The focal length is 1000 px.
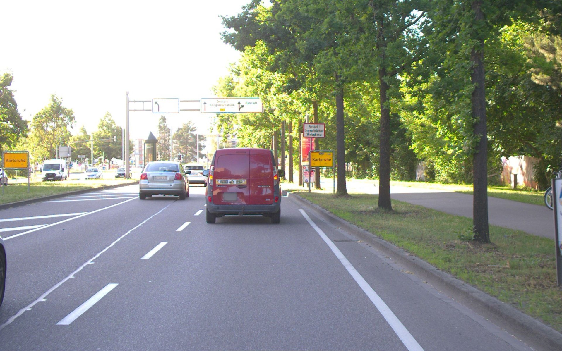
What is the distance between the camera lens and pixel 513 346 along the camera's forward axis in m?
8.18

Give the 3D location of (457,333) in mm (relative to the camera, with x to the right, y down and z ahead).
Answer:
(1556, 1401, 8737)

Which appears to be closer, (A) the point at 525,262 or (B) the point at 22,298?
(B) the point at 22,298

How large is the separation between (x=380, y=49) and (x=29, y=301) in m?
15.3

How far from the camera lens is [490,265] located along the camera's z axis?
12.8 metres

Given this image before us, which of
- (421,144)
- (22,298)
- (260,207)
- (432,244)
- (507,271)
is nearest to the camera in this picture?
(22,298)

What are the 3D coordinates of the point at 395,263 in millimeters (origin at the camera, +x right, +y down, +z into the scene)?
(1673, 1322, 14489)

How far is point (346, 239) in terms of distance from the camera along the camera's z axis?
18723 mm

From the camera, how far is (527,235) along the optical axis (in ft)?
58.1

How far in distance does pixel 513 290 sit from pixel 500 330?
1676mm

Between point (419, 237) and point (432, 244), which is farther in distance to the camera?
point (419, 237)

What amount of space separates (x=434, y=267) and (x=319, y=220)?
11.9 metres

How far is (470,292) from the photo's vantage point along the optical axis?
419 inches

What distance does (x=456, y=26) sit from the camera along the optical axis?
1790 cm

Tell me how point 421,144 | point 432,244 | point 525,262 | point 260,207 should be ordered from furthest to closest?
point 421,144, point 260,207, point 432,244, point 525,262

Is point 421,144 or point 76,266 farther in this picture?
point 421,144

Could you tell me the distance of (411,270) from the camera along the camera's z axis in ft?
44.5

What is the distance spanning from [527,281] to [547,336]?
3210 mm

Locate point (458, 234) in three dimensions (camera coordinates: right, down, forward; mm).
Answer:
(3209, 1106, 17981)

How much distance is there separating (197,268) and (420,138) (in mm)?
66648

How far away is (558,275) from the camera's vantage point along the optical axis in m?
11.9

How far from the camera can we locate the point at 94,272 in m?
13.3

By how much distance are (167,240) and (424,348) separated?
10380 mm
